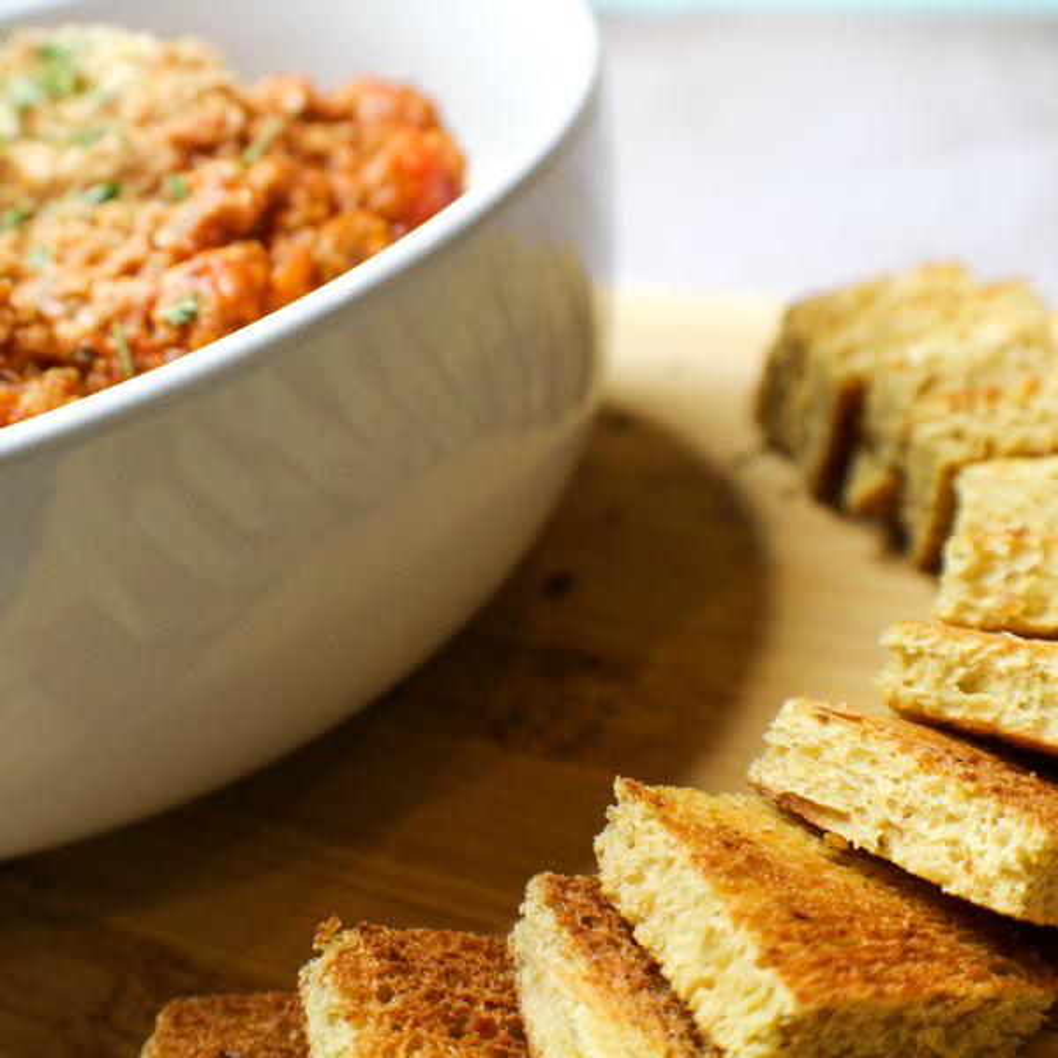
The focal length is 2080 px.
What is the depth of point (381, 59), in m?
0.340
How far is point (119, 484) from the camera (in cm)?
21.9
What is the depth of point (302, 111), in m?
0.297
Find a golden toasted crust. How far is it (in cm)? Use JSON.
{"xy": [833, 907], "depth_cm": 22.6}
